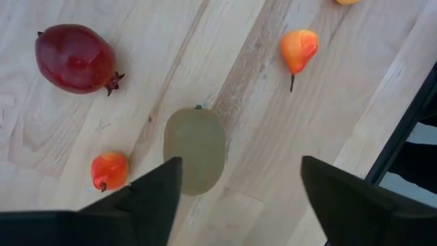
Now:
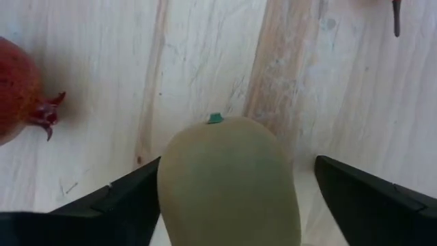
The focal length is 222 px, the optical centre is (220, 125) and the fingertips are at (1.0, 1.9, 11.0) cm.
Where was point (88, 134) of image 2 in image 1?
[125, 99]
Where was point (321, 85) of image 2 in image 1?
[254, 104]
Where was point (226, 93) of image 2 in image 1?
[205, 96]
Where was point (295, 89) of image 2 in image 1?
[240, 104]
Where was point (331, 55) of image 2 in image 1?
[261, 91]
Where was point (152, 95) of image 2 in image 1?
[166, 87]
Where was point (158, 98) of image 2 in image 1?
[169, 89]
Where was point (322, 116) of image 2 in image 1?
[251, 120]
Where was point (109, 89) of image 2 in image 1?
[144, 77]
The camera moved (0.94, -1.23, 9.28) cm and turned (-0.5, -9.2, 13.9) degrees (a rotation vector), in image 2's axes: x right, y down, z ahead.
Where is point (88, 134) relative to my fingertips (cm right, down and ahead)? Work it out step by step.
Same point in image 1: (125, 99)
Lens distortion: small
With the camera's turn undone = (125, 99) rotated by (0.5, 9.2, -13.9) degrees = (161, 117)
Shift in x = 161 - 88 = 73 px
Pixels from centre = 161 - 220 = -59 px
Depth = (focal length × move right - pixels from centre × move ahead) / shift = (222 × 0.94 - (-59) × 9.28) / 73 = (208.68 - (-547.52)) / 73 = 756.2 / 73 = 10.4 cm
Right of the camera = (x - centre x) × depth / focal length = (88 - 220) × 10.4 / 222 = -6.2 cm
Down from the camera = (y - centre y) × depth / focal length = (134 - 125) × 10.4 / 222 = 0.4 cm
Offset = (right, down, depth) - fingertips = (-6.2, 0.4, 10.4) - (1.0, 1.9, 11.0) = (-7.2, -1.5, -0.6) cm
Between the fingers? no
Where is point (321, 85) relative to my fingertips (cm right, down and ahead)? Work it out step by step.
Same point in image 1: (254, 104)
Lens distortion: small
With the camera's turn undone = (254, 104) rotated by (0.5, 9.2, -13.9) degrees = (285, 89)
Shift in x = 285 - 321 = -36 px
Pixels from centre = 285 - 220 = 65 px
Depth = (focal length × move right - pixels from centre × move ahead) / shift = (222 × 0.94 - 65 × 9.28) / (-36) = (208.68 - 603.2) / (-36) = -394.52 / (-36) = 11.0 cm
Right of the camera = (x - centre x) × depth / focal length = (321 - 220) × 11.0 / 222 = 5.0 cm
Down from the camera = (y - centre y) × depth / focal length = (85 - 125) × 11.0 / 222 = -2.0 cm
Offset = (right, down, depth) - fingertips = (5.0, -2.0, 11.0) - (1.0, 1.9, 11.0) = (4.0, -3.9, 0.0) cm
Between the fingers? no
